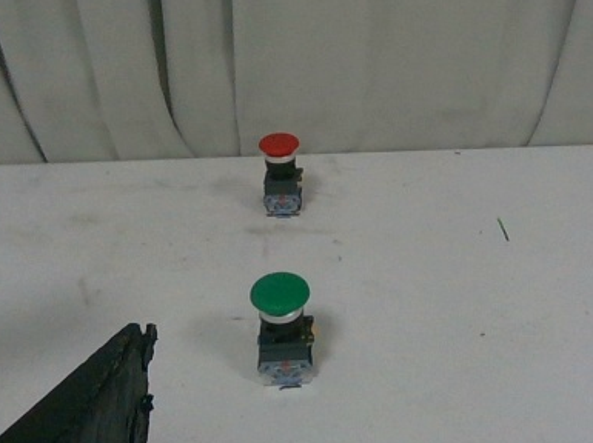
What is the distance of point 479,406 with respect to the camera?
1.337 feet

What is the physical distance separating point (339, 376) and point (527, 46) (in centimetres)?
40.1

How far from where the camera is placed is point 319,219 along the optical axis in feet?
1.98

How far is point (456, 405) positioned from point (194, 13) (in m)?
0.43

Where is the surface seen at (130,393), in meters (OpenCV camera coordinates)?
(-0.025, 0.026, 0.094)

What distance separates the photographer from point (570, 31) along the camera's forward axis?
1.942 feet

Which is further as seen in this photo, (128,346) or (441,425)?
(441,425)

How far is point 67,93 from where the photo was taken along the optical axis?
0.66 meters

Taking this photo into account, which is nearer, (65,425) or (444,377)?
(65,425)

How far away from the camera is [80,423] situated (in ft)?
0.26

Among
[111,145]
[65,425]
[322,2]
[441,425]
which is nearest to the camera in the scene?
[65,425]

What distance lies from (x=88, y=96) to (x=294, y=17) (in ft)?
0.79

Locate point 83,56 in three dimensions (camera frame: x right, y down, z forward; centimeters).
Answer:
(-22.0, -17.2, 63.7)

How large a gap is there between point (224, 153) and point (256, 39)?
0.502ft

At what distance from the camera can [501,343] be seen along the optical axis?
0.45m

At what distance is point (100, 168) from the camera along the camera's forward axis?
28.13 inches

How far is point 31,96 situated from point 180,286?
299 millimetres

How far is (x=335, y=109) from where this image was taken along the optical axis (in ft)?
2.20

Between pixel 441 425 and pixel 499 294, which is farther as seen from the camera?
pixel 499 294

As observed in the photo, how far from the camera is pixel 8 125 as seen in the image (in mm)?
696

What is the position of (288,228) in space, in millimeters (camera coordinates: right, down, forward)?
(-7, 6, 592)

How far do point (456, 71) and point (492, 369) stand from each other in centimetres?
33.4

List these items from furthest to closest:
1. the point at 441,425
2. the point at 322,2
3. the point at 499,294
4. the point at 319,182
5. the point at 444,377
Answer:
the point at 319,182 > the point at 322,2 > the point at 499,294 > the point at 444,377 > the point at 441,425
